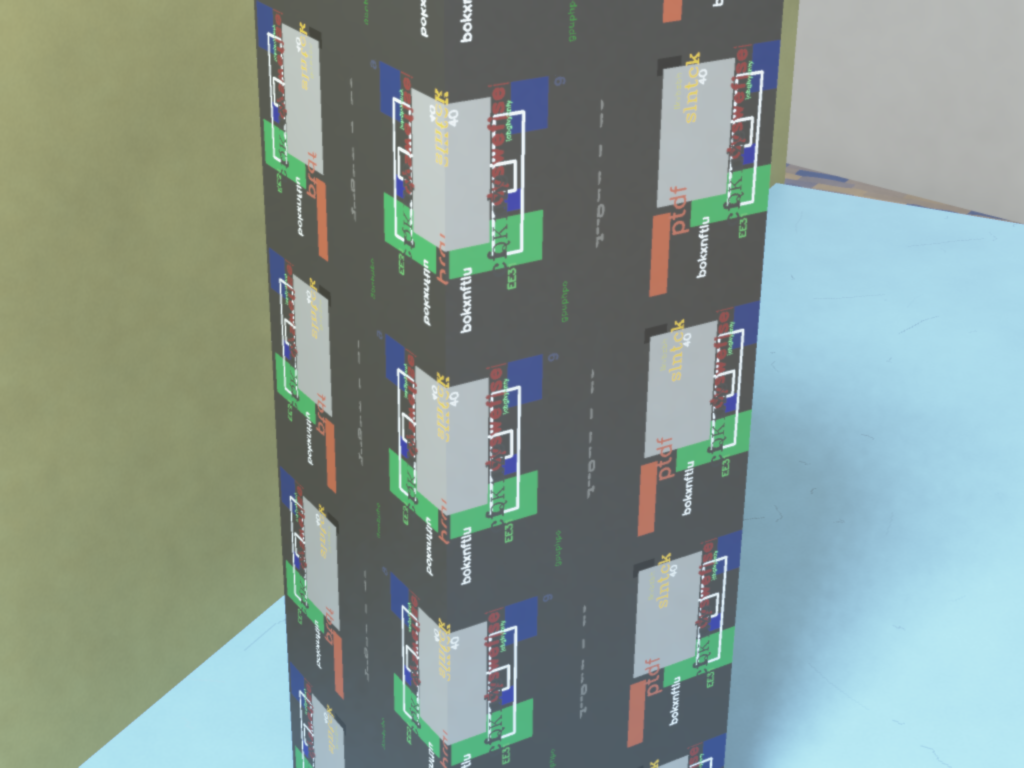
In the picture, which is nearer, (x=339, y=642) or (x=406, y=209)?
(x=406, y=209)

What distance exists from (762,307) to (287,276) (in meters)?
0.352

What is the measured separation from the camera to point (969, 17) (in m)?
3.420

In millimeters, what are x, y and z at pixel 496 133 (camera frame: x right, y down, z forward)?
(-3, -41, 289)

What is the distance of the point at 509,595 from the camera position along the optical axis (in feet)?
1.079

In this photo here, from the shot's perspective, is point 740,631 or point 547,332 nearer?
point 547,332

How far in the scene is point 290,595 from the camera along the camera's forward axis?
391 millimetres

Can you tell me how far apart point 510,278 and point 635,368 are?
0.036m

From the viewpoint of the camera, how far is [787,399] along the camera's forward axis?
601 millimetres

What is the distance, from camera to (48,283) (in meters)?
0.370

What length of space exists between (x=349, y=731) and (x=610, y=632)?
0.221ft

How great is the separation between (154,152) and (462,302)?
125 millimetres

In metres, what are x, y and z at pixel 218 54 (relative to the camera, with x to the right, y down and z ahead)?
(-0.068, -0.076, 0.407)

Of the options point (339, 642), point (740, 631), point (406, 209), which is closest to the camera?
point (406, 209)

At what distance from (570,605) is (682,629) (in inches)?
1.24

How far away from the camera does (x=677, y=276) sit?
32.1cm

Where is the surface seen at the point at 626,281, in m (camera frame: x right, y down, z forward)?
(0.021, -0.018, 0.315)

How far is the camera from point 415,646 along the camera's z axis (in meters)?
0.338

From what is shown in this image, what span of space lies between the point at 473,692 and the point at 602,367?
0.221 ft

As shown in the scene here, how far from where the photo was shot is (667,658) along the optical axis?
14.13 inches

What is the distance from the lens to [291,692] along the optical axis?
404 mm

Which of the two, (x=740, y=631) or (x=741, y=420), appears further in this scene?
(x=740, y=631)

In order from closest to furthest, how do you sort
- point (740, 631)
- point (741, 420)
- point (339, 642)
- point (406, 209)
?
point (406, 209), point (741, 420), point (339, 642), point (740, 631)
